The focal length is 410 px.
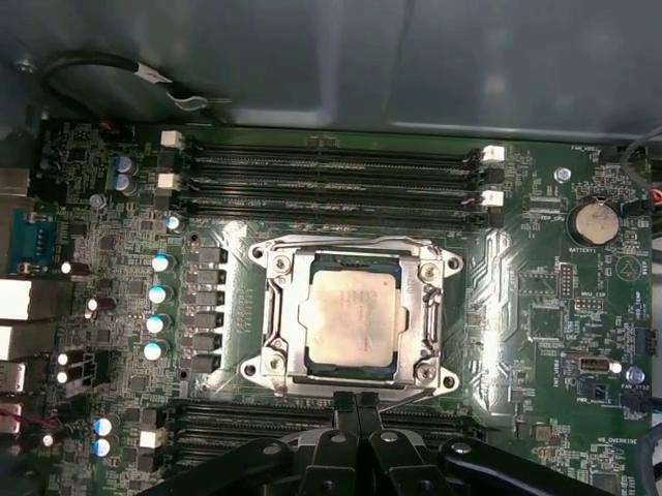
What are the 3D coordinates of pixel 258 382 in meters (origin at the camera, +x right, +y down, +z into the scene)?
(-0.033, 0.061, 0.193)

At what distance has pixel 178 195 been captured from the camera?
0.190 m

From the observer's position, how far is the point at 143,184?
0.665 feet

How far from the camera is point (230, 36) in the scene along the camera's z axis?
0.136 meters

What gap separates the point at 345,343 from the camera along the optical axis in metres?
0.187

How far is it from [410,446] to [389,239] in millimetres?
105

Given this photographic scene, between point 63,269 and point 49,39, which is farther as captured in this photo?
point 63,269

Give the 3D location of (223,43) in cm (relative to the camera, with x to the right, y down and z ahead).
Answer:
(-3.6, -7.3, 14.2)

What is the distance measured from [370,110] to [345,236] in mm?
59

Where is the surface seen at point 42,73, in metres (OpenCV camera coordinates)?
(-0.105, -0.066, 0.149)

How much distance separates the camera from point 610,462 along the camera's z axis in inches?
7.45

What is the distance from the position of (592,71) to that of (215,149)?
158mm

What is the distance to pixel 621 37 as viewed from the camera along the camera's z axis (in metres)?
0.119

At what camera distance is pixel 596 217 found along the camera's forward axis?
0.192 meters

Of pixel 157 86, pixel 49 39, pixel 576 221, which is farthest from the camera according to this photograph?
pixel 576 221

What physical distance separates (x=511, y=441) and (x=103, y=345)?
19.9 cm

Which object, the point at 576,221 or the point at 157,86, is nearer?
the point at 157,86

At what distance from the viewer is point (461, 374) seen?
19.3 cm

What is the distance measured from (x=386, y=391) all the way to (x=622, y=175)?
156 millimetres

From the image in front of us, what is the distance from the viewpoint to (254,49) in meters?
0.143

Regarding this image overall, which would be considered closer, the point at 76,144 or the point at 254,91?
the point at 254,91

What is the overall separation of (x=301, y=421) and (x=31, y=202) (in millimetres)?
166

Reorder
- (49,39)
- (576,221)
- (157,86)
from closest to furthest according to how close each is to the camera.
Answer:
(49,39), (157,86), (576,221)
